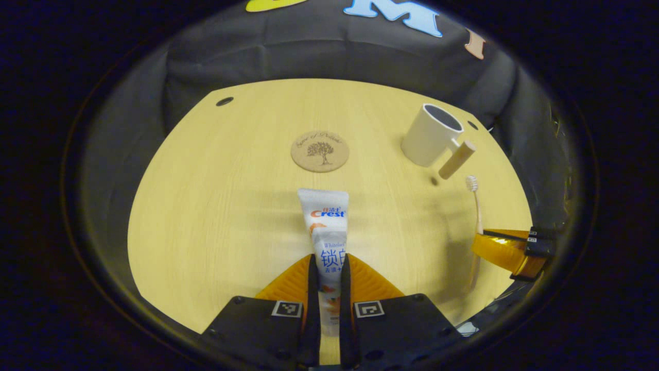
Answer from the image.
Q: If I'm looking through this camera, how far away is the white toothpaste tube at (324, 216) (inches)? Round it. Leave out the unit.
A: 5
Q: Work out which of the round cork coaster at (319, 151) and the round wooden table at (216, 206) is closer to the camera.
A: round wooden table
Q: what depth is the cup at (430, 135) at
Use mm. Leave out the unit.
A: 212
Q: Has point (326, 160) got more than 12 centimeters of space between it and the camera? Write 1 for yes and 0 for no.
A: 1
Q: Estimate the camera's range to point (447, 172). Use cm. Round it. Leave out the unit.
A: 22
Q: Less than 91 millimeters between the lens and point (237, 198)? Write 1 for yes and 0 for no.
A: 0
